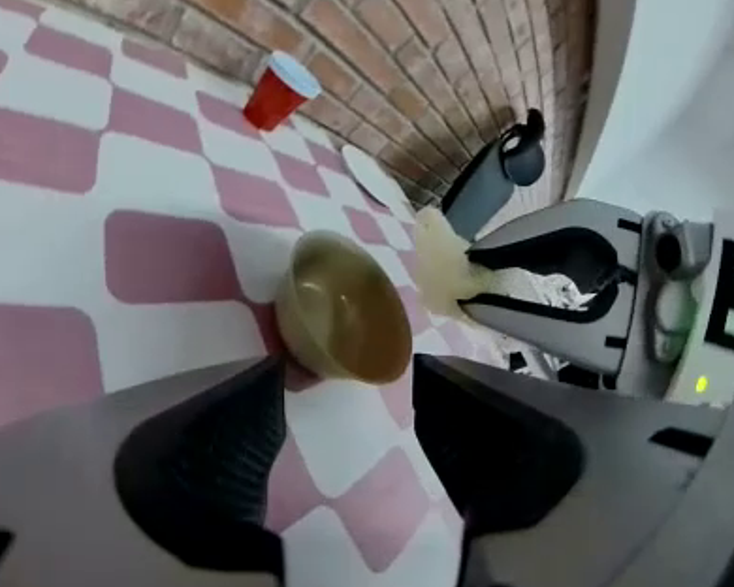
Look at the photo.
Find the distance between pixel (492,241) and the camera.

17.5 centimeters

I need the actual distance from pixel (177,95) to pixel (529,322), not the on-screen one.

37.3 centimeters

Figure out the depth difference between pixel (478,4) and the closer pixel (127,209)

18.3 centimeters

